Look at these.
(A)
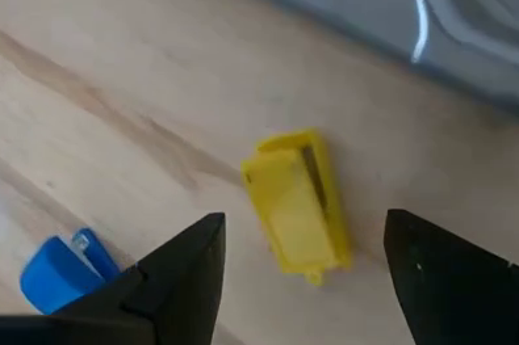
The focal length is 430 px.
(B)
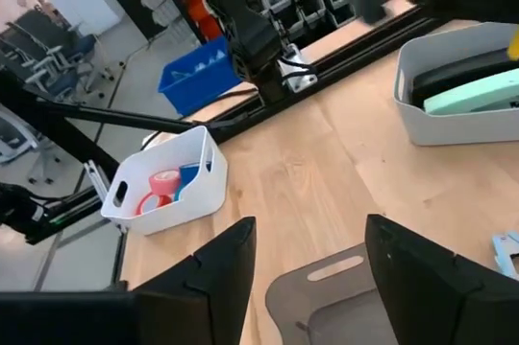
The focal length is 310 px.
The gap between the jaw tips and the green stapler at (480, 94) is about 36 centimetres.
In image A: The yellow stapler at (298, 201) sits 1 centimetre from the gripper's fingertips.
